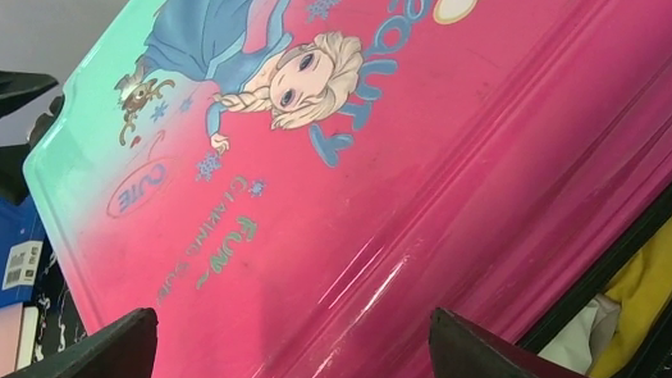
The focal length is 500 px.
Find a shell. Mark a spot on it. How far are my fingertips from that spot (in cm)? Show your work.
Where the fingertips would meet: pixel (291, 319), depth ≈ 14.9 cm
Shell: pixel (393, 197), depth ≈ 19.3 cm
Forward = object depth − fingertip depth = 19.3 − 14.9 = 4.4 cm
Right of the fingertips ≈ 3.9 cm
Down from the fingertips ≈ -4.1 cm
Total distance = √(forward² + right² + down²) = √(4.4² + 3.9² + (-4.1)²) = 7.2 cm
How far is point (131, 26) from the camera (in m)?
0.390
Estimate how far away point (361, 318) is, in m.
0.187
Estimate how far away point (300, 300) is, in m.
0.202
